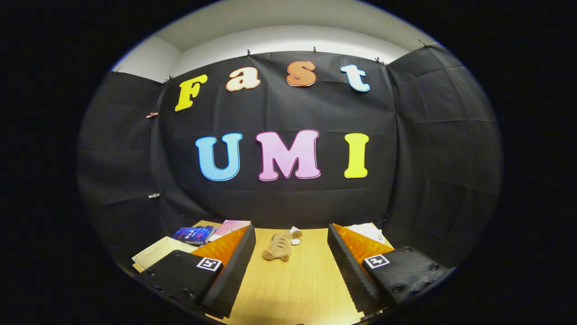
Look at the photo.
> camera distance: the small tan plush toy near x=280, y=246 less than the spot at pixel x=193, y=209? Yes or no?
yes
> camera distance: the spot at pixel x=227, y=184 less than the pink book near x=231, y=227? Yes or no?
no
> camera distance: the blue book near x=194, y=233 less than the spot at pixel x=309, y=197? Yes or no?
yes
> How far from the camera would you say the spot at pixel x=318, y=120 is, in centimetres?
81.3 centimetres
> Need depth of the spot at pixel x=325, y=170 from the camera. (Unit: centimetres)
84.2 centimetres
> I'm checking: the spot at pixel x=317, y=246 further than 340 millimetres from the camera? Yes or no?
yes
